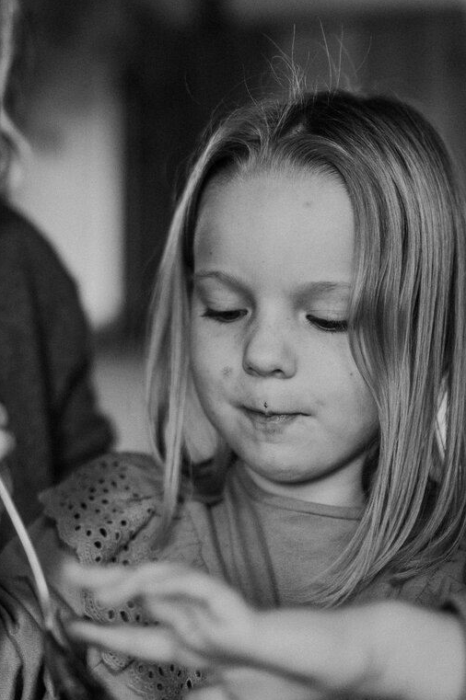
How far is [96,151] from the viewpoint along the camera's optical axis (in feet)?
10.2

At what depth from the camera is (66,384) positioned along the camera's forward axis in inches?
52.0

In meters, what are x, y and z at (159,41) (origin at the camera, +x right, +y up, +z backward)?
(-0.20, 0.84, -3.33)

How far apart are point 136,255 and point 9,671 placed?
7.93 feet

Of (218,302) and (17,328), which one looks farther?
(17,328)

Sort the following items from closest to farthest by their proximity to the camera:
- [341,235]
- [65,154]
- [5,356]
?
[341,235], [5,356], [65,154]

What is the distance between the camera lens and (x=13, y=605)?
850mm

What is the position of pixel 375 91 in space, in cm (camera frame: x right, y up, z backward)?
(11, 21, -99)

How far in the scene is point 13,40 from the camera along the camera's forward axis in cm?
138

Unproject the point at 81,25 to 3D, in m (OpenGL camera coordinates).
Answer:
(-0.39, 0.84, -3.16)

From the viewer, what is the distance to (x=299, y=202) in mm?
836

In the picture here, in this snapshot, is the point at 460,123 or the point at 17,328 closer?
the point at 17,328

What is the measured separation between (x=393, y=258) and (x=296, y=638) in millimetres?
361

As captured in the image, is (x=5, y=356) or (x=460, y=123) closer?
(x=5, y=356)

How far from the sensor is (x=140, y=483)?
954 millimetres

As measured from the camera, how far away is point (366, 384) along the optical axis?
2.74ft

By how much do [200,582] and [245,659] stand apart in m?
0.04

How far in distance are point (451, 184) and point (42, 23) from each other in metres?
2.33

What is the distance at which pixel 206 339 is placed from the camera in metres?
0.86

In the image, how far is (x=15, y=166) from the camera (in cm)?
140

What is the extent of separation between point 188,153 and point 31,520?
36cm

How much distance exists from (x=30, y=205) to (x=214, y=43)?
73 centimetres

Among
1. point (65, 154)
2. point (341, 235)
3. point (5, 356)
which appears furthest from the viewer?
point (65, 154)
